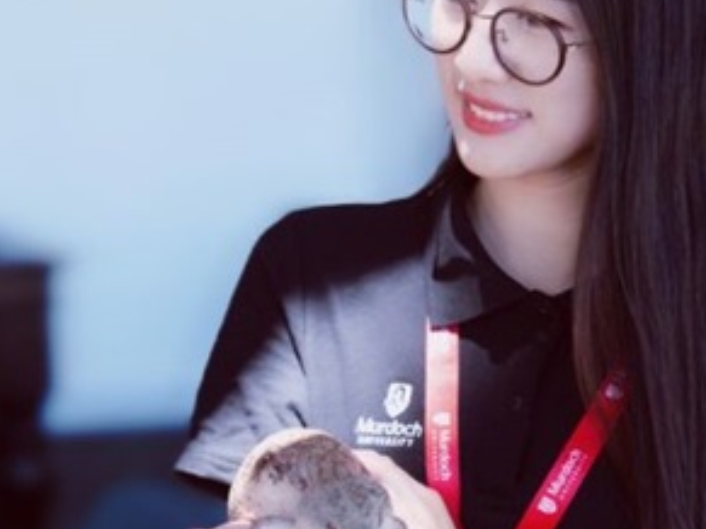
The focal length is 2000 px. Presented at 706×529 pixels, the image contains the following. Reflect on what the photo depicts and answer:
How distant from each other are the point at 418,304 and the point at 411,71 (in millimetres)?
5534

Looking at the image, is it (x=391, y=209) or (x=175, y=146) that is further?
(x=175, y=146)

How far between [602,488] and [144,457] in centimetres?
530

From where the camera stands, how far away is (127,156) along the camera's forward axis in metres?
6.68

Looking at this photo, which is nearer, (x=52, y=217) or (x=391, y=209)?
(x=391, y=209)

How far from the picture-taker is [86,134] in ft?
21.7

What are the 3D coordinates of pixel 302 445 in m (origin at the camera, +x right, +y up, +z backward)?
(-0.03, -0.10, -1.13)

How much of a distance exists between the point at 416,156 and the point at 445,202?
556 cm

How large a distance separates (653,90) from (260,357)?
31 centimetres

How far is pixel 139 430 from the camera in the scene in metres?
6.87

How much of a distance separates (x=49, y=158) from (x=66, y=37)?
399 millimetres

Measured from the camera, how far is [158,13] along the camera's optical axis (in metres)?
6.62

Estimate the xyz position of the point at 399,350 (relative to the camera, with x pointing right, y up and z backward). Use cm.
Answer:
(3, -6, -130)

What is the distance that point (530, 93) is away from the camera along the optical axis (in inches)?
48.4

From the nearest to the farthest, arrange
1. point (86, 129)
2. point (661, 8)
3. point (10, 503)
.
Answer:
1. point (661, 8)
2. point (10, 503)
3. point (86, 129)

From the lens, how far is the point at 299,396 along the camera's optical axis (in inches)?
51.8

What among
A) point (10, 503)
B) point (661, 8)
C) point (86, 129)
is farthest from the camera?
point (86, 129)

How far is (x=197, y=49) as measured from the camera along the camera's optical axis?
667 centimetres

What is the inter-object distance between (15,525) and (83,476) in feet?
3.54

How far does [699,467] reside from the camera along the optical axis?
125 cm

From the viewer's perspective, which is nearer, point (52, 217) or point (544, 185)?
point (544, 185)

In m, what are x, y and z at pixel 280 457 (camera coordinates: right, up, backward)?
(-0.04, -0.11, -1.13)

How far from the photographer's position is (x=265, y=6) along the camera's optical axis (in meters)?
6.74
